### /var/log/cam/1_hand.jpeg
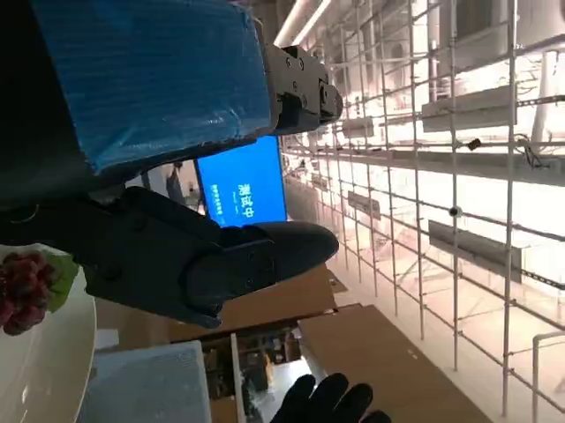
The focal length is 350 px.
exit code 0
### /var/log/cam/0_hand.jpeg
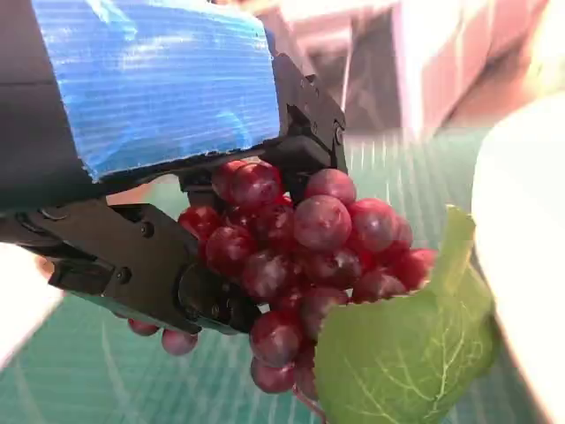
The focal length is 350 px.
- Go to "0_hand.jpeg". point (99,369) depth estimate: 21 cm
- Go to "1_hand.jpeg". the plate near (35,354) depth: 38 cm
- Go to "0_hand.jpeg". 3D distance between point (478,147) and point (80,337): 35 cm
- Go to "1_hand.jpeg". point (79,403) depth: 36 cm
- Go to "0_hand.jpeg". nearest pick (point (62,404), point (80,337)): Point (62,404)
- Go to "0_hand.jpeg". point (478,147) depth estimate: 31 cm
